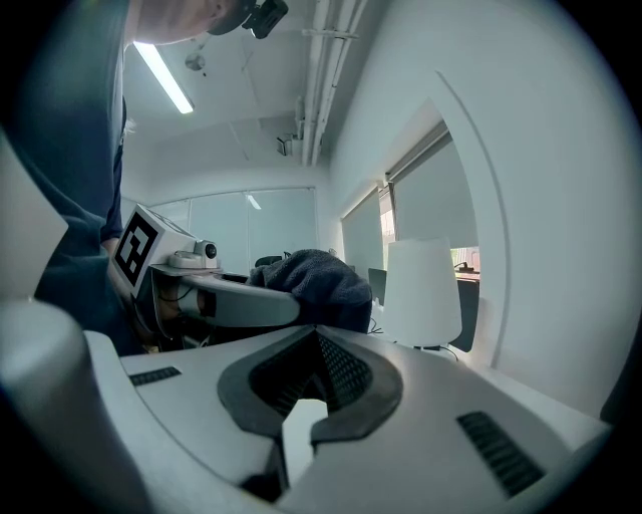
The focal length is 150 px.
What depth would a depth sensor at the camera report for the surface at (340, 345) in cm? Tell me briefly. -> 7.9 cm from the camera.
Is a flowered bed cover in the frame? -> No
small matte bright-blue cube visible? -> No
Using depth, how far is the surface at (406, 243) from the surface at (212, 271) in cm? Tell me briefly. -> approx 27.8 cm
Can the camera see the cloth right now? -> Yes
